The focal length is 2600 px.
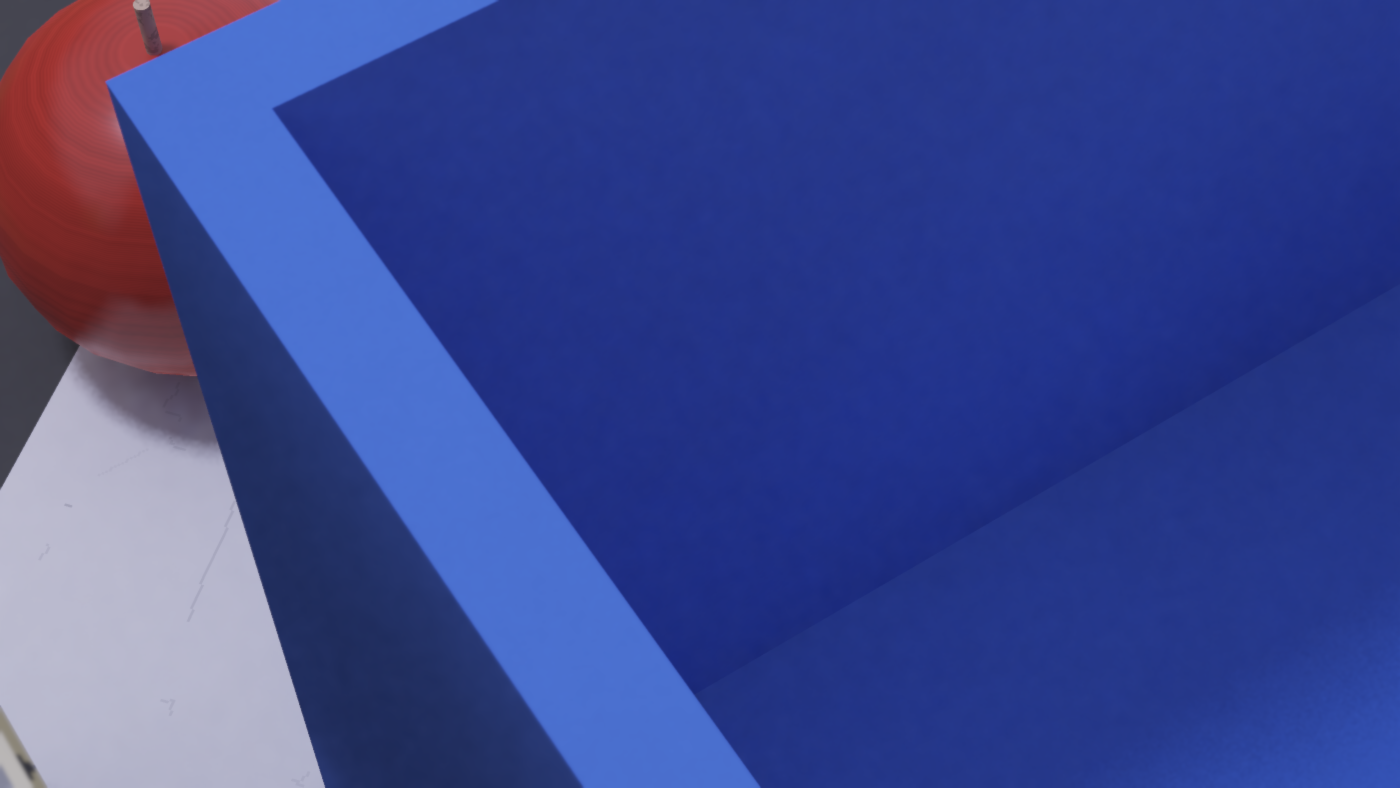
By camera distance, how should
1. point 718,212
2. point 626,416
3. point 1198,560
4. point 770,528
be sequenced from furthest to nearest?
point 1198,560 > point 770,528 > point 626,416 > point 718,212

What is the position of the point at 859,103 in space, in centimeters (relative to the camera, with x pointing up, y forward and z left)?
(3.4, 30.1, -1.8)

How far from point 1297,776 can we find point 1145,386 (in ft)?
0.21

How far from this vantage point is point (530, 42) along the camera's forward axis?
25.9 cm

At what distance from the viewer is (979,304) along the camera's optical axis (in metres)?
0.35

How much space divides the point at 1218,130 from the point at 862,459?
0.07m

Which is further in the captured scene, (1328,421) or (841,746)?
(1328,421)

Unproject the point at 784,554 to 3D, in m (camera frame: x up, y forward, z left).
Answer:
(-0.023, 0.378, -0.012)

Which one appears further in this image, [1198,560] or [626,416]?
[1198,560]

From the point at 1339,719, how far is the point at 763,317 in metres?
0.13

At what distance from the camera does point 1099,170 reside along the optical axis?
0.35 metres

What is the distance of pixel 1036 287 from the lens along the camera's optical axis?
14.23 inches

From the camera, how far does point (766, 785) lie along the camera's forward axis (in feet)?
1.27

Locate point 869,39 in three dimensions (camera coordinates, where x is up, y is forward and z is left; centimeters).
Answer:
(4.0, 29.3, -1.9)

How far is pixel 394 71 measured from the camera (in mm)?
250

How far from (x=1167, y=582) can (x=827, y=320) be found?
0.10 meters

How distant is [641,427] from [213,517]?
0.12m

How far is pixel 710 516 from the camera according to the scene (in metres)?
0.36

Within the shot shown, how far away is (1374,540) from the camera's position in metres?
0.41

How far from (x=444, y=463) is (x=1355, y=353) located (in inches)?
9.64

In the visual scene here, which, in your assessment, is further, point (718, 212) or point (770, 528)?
point (770, 528)

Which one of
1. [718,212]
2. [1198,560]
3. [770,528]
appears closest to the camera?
[718,212]

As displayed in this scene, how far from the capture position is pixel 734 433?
1.124 feet
